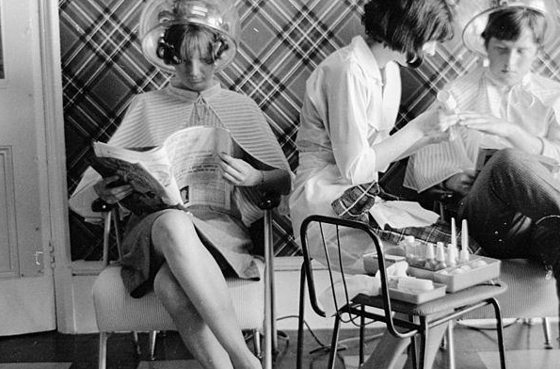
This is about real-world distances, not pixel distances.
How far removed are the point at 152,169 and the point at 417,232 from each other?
76cm

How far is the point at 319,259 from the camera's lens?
7.97 ft

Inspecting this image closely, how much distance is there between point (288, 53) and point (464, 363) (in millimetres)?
1253

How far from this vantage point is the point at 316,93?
99.4 inches

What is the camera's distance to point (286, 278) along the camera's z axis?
325 cm

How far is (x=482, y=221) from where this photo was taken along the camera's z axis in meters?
2.48

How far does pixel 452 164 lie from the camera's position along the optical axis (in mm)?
2750

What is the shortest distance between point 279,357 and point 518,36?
52.2 inches

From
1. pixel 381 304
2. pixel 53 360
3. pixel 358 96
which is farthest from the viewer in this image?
pixel 53 360

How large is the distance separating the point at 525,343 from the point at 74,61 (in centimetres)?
189

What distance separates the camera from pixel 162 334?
10.6 feet

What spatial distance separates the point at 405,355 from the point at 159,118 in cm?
109

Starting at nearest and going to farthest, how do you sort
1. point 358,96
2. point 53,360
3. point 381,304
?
1. point 381,304
2. point 358,96
3. point 53,360

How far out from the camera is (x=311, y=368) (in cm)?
286

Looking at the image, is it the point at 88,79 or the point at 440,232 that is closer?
the point at 440,232

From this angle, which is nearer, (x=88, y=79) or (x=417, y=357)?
(x=417, y=357)

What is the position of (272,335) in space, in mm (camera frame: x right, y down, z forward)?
(-23, 470, 2697)

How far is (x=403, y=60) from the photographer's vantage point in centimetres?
257

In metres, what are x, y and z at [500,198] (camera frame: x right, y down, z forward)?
(0.61, 0.04, 2.36)

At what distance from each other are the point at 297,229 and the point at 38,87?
118cm

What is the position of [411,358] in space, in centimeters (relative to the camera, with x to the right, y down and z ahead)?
(37, 48, 239)

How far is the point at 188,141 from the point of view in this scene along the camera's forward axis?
8.40ft
